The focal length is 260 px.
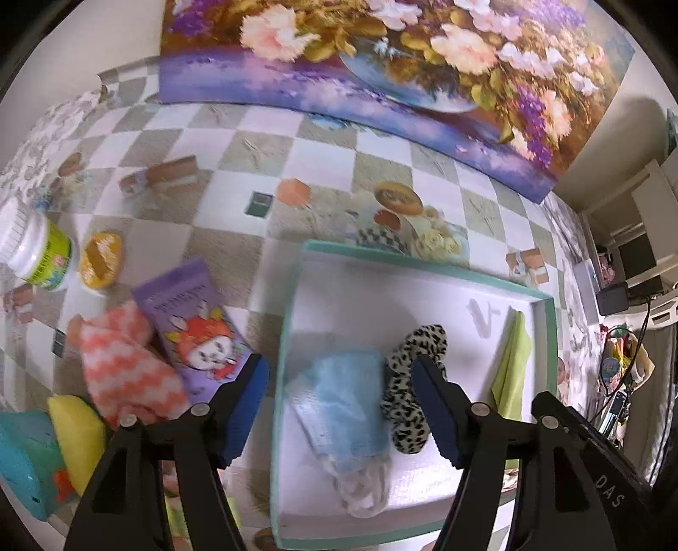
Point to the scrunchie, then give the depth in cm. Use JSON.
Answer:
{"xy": [400, 402], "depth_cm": 15.2}

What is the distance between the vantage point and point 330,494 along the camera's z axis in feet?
0.519

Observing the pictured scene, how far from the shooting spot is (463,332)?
0.220 meters

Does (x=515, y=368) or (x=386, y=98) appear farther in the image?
(x=386, y=98)

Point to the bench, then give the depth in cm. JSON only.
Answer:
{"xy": [382, 140], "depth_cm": 26.5}

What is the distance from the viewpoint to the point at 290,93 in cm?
23.2

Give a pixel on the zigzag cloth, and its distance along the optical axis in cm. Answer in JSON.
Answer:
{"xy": [127, 373], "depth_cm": 10.7}

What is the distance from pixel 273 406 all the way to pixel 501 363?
0.220 meters

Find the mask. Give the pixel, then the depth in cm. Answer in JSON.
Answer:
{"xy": [343, 394], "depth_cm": 15.6}

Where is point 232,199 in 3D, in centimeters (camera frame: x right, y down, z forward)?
(-9.3, -8.1, 20.6)

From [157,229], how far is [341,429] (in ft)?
0.717

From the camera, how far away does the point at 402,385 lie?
16.6 cm

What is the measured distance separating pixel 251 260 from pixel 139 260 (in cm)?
10.4

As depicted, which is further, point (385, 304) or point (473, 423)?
point (385, 304)

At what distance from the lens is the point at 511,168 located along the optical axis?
28.1cm

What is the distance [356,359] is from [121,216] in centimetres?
24.8

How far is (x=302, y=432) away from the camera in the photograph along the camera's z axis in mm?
168

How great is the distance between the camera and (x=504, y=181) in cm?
30.0

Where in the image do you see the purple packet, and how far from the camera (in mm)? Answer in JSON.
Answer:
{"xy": [191, 322], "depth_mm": 149}

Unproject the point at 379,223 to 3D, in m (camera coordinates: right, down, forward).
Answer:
(0.039, -0.062, 0.231)

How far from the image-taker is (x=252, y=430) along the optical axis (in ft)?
0.537

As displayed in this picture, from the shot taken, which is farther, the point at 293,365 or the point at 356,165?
the point at 356,165
